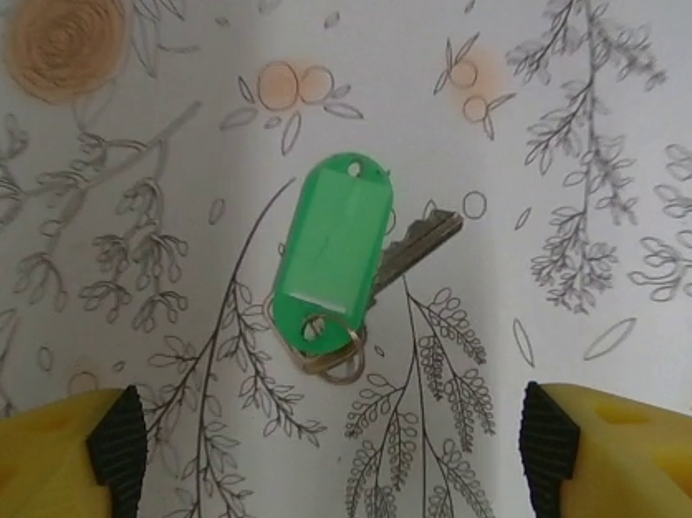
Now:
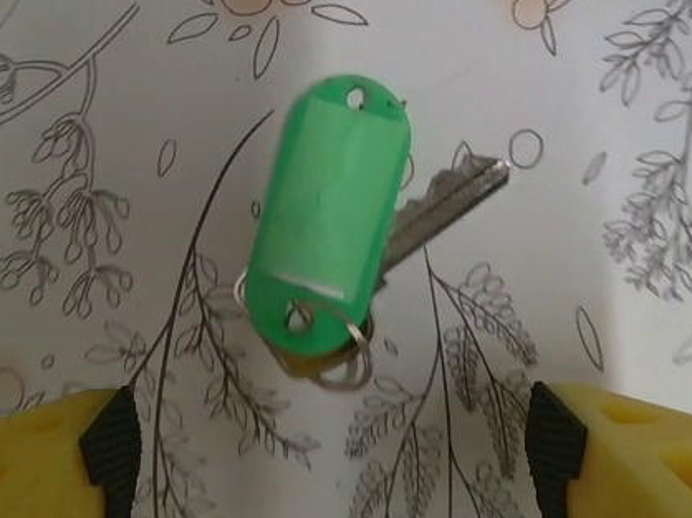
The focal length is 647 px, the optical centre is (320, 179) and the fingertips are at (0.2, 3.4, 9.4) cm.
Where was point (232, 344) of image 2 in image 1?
[261, 350]
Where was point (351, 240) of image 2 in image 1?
[351, 270]
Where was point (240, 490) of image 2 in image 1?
[264, 466]
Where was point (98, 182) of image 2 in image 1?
[164, 229]
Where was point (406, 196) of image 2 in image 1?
[390, 239]
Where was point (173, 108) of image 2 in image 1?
[222, 175]
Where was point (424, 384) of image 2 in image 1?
[404, 379]
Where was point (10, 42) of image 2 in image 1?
[104, 127]
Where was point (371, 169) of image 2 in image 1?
[365, 219]
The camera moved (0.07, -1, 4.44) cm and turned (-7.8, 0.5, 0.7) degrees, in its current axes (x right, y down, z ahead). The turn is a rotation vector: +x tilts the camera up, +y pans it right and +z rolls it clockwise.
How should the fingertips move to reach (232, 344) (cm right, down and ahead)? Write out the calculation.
Same point in image 1: (261, 350)
Lens distortion: small
Corrected for the turn = (261, 350) rotated by (7.8, -0.5, -0.7) degrees = (258, 259)
Disparity in y = 259 - 344 = -85 px
Pixels from centre = 259 - 179 = 80 px
Depth = (focal length * move down - pixels from centre * move ahead) / disparity = (647 * (-1) - 80 * 4.44) / (-85) = (-647 - 355.2) / (-85) = -1002.2 / (-85) = 11.8 cm
Right of the camera = (x - centre x) * depth / focal length = (232 - 320) * 11.8 / 647 = -1.6 cm
Down from the camera = (y - centre y) * depth / focal length = (344 - 179) * 11.8 / 647 = 3.0 cm
From the fingertips = (right, down, depth) - fingertips = (-1.6, 3.0, 11.8) - (0.2, 3.4, 9.4) = (-1.8, -0.4, 2.4) cm
Would closing now pinch that exact spot? no
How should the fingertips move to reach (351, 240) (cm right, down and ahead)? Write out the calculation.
Same point in image 1: (351, 270)
Lens distortion: small
Corrected for the turn = (351, 270) rotated by (7.8, -0.5, -0.7) degrees = (346, 181)
Disparity in y = 181 - 240 = -59 px
Pixels from centre = 181 - 179 = 2 px
Depth = (focal length * move down - pixels from centre * move ahead) / disparity = (647 * (-1) - 2 * 4.44) / (-59) = (-647 - 8.88) / (-59) = -655.88 / (-59) = 11.1 cm
Right of the camera = (x - centre x) * depth / focal length = (351 - 320) * 11.1 / 647 = 0.5 cm
Down from the camera = (y - centre y) * depth / focal length = (240 - 179) * 11.1 / 647 = 1.0 cm
From the fingertips = (right, down, depth) - fingertips = (0.5, 1.0, 11.1) - (0.2, 3.4, 9.4) = (0.3, -2.4, 1.7) cm
Would closing now pinch that exact spot? no
